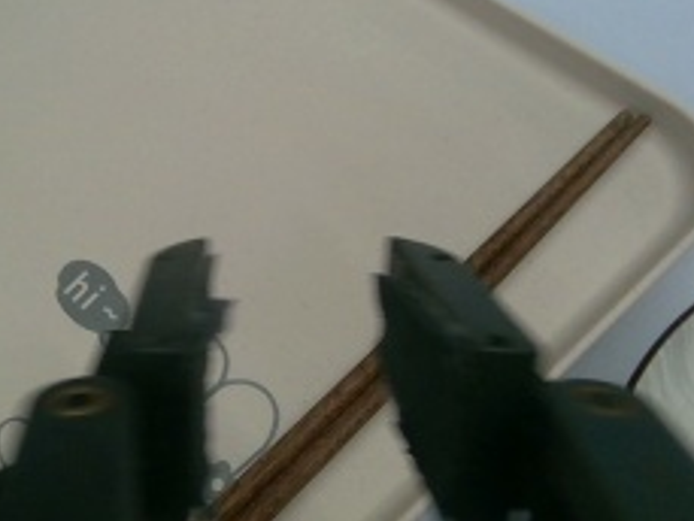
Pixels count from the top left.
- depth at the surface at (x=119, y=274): 8.2 inches
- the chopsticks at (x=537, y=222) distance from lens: 8.7 inches
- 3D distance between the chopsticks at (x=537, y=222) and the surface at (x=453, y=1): 4.0 inches
